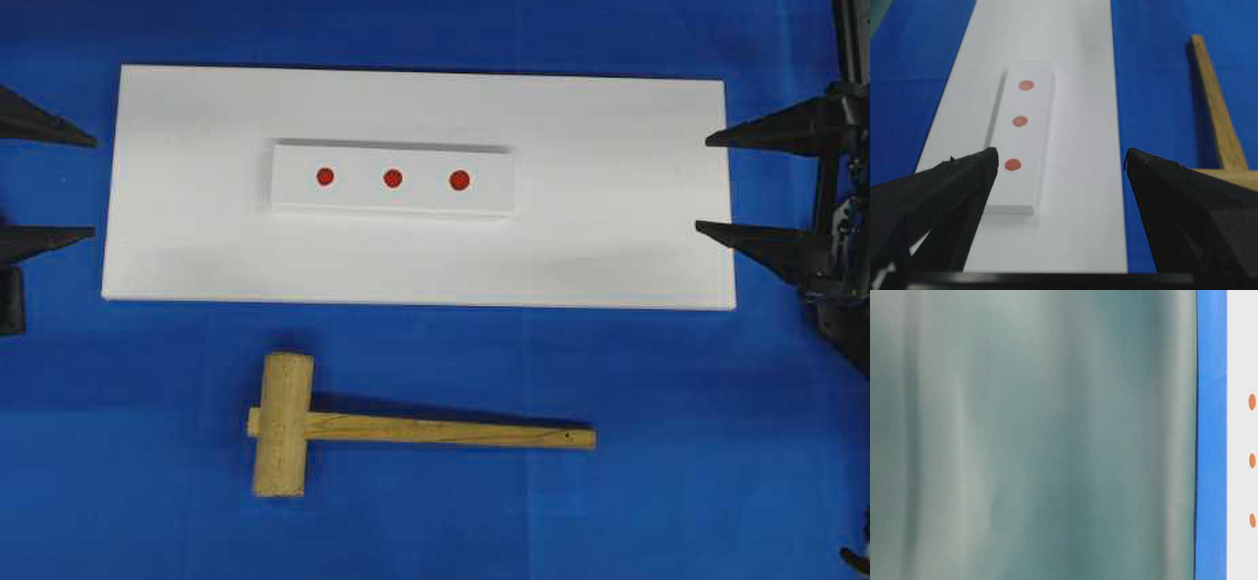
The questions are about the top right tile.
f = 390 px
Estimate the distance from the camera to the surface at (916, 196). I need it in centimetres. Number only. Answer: 10.2
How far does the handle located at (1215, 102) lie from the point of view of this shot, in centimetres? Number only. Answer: 43.1
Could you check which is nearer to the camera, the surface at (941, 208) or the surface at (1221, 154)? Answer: surface at (941, 208)
